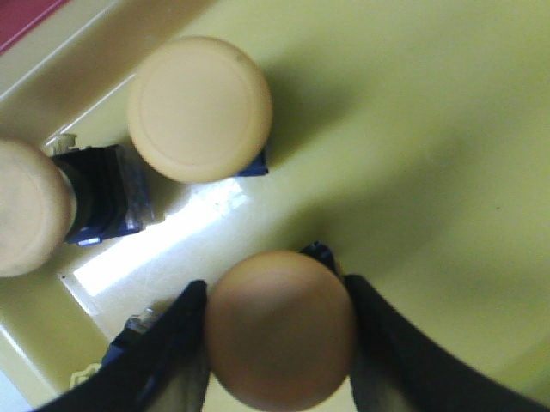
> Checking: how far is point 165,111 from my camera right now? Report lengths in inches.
About 4.4 inches from the camera.
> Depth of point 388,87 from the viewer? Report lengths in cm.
18.5 centimetres.
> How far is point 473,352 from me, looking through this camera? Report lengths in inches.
It's about 7.5 inches away.
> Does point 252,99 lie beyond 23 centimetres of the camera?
no
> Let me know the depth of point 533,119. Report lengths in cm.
Around 18.2 centimetres.
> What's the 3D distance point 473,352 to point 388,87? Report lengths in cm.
12.3 centimetres
